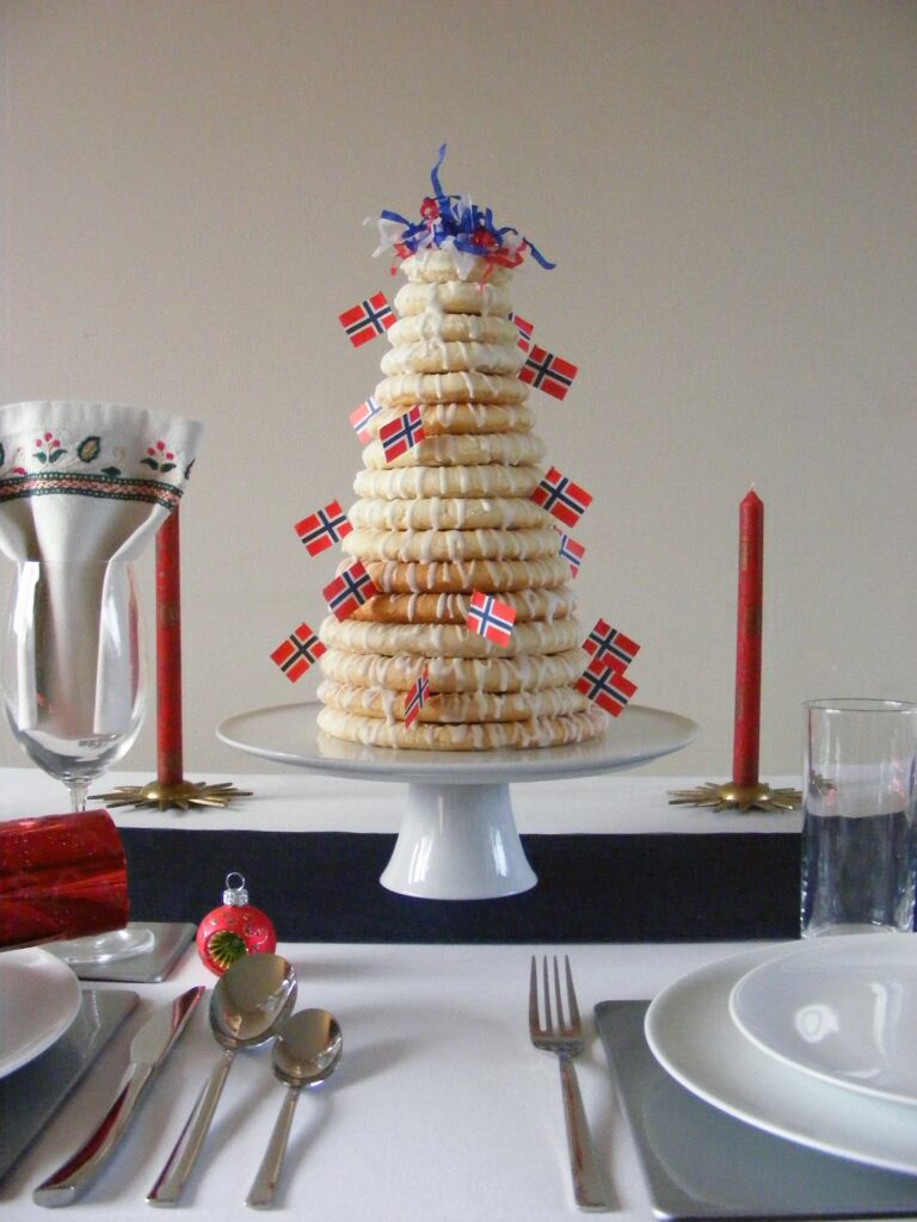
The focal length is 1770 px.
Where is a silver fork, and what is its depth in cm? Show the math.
Pixel: (570, 1086)
Endpoints: (546, 957), (597, 1211)
Size in the image = sqrt((597 - 546)^2 + (1211 - 957)^2) = 259 px
Actual size: about 11.5 cm
Depth = focal length * actual size / size in the image = 1770 * 11.5 / 259 = 78.6 cm
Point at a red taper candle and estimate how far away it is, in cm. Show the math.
Pixel: (750, 643)
Endpoints: (745, 782), (752, 489)
Size in the image = sqrt((752 - 745)^2 + (782 - 489)^2) = 293 px
Actual size: about 21.3 cm
Depth = focal length * actual size / size in the image = 1770 * 21.3 / 293 = 128.7 cm
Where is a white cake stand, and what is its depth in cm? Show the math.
Pixel: (455, 790)
Endpoints: (220, 739), (678, 750)
Size in the image = sqrt((678 - 220)^2 + (750 - 739)^2) = 458 px
Actual size: about 28.2 cm
Depth = focal length * actual size / size in the image = 1770 * 28.2 / 458 = 109.0 cm
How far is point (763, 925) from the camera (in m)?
1.01
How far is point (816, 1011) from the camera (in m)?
0.81
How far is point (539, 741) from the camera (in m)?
1.11
